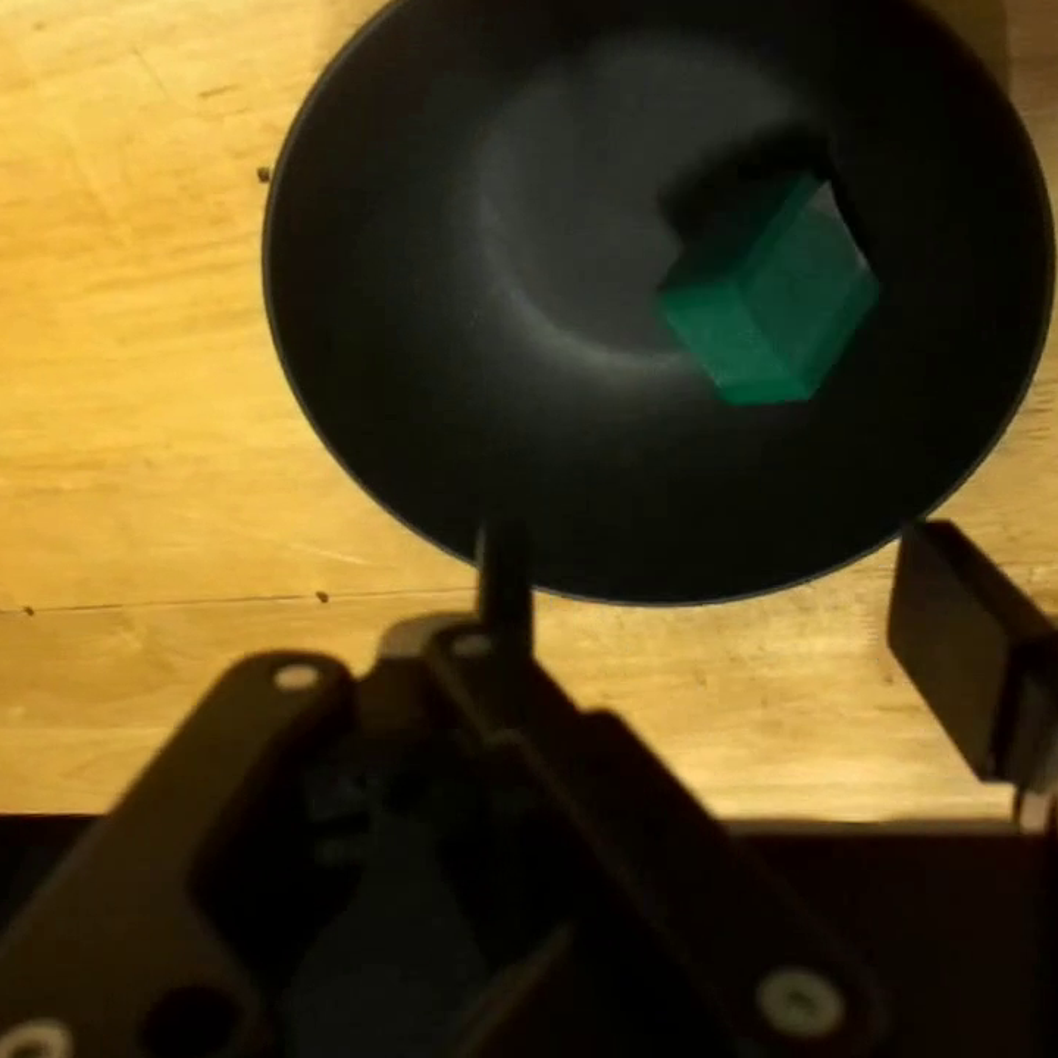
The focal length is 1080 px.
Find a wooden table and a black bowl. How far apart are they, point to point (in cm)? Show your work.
Wooden table: at (761, 706), depth ≈ 39.9 cm
Black bowl: at (409, 369), depth ≈ 29.7 cm
Offset in the image plane ≈ 16.2 cm
Depth offset = 39.9 - 29.7 = 10.2 cm
Total distance = √(offset in the image plane² + depth offset²) = √(16.2² + 10.2²) = 19.1 cm
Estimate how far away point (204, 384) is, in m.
0.35
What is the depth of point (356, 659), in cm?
42.0
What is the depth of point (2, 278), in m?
0.33
